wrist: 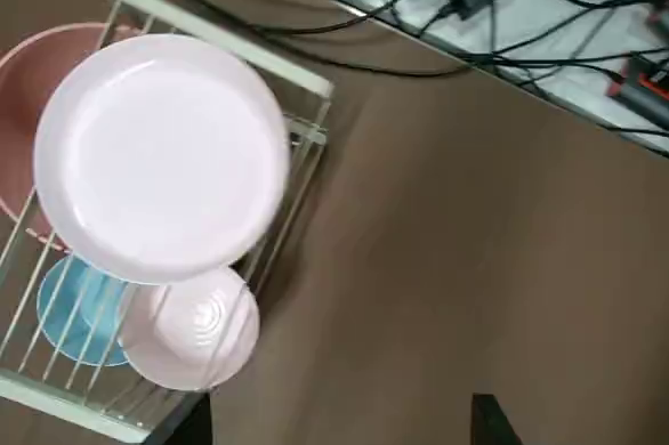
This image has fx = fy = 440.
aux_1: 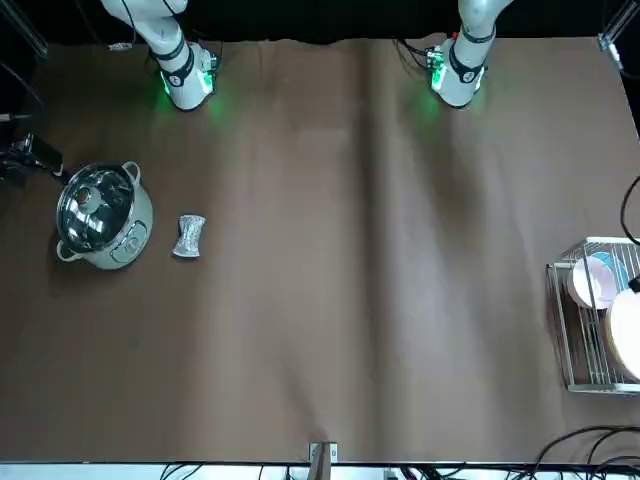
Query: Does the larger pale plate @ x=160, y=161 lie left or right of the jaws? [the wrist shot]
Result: left
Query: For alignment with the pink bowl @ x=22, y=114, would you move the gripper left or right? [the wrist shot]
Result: left
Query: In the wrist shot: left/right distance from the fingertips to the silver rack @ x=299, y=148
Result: left 7.7 cm
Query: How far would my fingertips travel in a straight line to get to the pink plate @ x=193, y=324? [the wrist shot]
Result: roughly 30.0 cm
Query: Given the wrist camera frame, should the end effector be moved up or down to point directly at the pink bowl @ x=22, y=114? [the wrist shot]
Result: up
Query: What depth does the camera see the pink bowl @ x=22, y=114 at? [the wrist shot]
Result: roughly 38.9 cm
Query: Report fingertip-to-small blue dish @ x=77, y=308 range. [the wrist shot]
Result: roughly 37.6 cm
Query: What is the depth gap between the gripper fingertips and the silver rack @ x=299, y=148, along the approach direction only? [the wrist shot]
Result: roughly 37.7 cm
